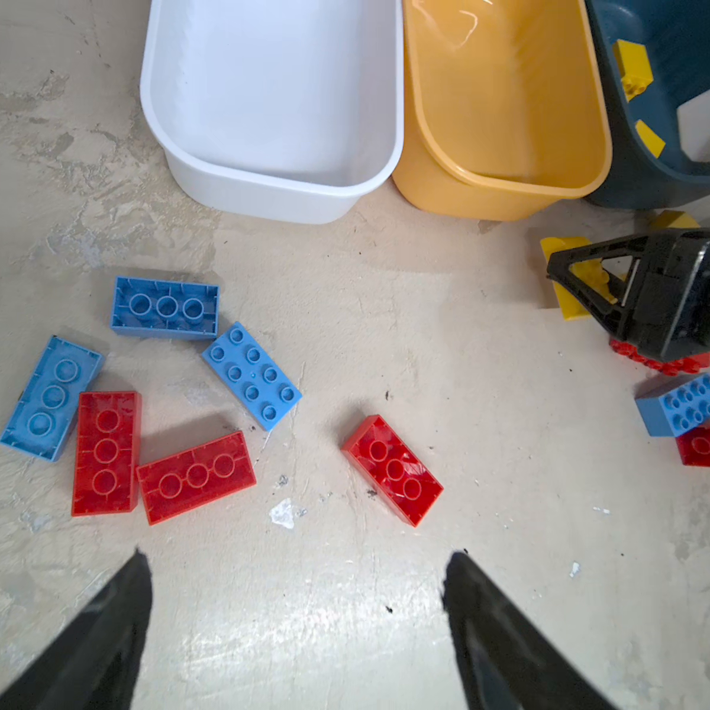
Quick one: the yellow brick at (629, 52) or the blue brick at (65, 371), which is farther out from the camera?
yellow brick

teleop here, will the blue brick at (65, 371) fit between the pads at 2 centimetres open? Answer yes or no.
No

